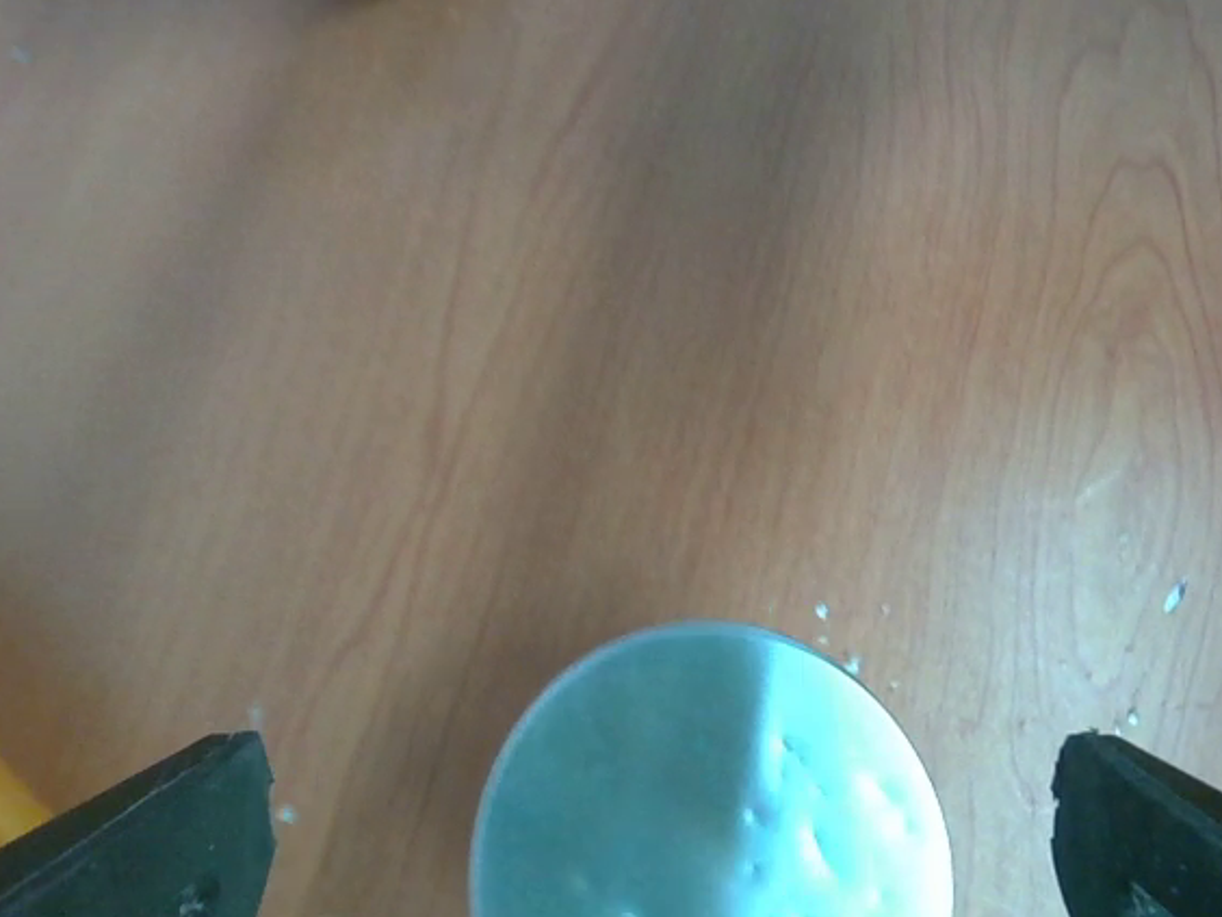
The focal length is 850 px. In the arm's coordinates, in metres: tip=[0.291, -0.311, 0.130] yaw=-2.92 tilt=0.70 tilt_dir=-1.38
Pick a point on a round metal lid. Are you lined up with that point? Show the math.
Round metal lid: at (711, 824)
Going straight down, the gripper lands at: (653, 761)
Error right in the picture ≈ 0.010 m
Error up in the picture ≈ -0.010 m
Picture right, in the arm's axes = (cos(yaw), sin(yaw)) = (cos(-2.92), sin(-2.92)) = (-0.976, -0.220)
Picture up, in the arm's axes = (-sin(yaw), cos(yaw)) = (0.220, -0.976)
Move = error right × picture right + error up × picture up = 0.010 × (-0.976, -0.220) + (-0.010) × (0.220, -0.976) = (-0.012, 0.008) m
Target = tip + move = (0.291, -0.311) + (-0.012, 0.008) = (0.279, -0.303) m
Distance to move = √((-0.012)² + 0.008²) = 0.014 m
Lined up (within 0.02 m)? 0.014 < 0.02, so yes
